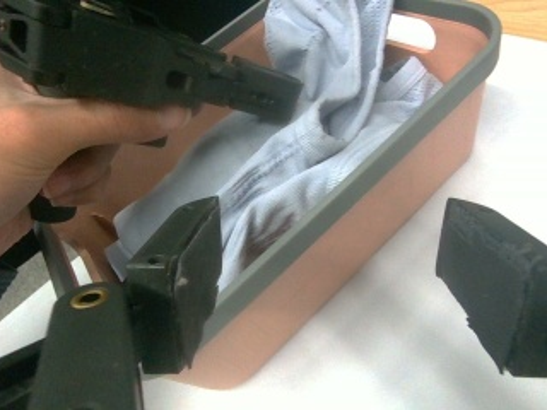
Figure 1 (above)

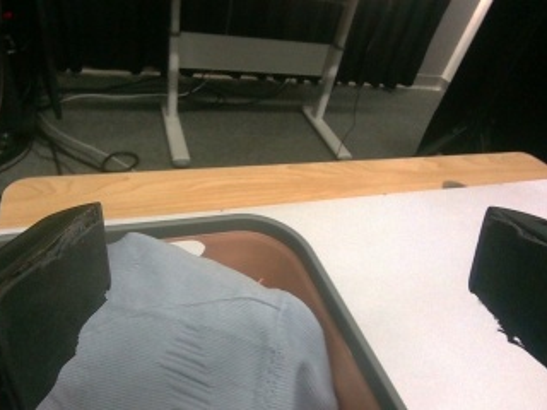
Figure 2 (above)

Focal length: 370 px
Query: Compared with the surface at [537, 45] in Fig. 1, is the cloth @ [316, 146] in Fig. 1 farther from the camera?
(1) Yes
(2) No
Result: (2)
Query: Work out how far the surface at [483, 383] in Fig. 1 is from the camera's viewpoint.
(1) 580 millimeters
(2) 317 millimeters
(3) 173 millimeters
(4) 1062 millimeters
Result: (3)
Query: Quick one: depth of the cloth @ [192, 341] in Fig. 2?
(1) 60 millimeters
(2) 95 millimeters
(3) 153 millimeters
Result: (3)
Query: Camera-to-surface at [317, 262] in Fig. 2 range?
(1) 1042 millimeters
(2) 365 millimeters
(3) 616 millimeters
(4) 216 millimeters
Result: (4)
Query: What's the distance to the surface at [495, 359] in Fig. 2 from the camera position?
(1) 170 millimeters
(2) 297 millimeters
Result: (2)
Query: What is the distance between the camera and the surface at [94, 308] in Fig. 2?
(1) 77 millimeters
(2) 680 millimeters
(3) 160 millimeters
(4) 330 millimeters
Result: (1)
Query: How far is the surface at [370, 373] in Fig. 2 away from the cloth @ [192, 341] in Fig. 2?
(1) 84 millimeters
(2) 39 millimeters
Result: (1)
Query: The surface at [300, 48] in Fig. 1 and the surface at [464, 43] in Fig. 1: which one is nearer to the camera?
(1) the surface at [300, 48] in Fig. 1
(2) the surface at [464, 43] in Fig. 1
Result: (2)
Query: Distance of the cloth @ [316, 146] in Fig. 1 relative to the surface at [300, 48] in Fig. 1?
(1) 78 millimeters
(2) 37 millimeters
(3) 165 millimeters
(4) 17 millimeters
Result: (1)
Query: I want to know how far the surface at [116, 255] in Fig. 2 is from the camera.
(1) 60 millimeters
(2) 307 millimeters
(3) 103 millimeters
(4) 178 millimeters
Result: (4)
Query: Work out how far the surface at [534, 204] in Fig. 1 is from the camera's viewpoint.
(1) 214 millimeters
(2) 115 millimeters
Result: (1)
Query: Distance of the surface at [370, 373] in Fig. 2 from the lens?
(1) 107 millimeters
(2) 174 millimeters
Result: (2)
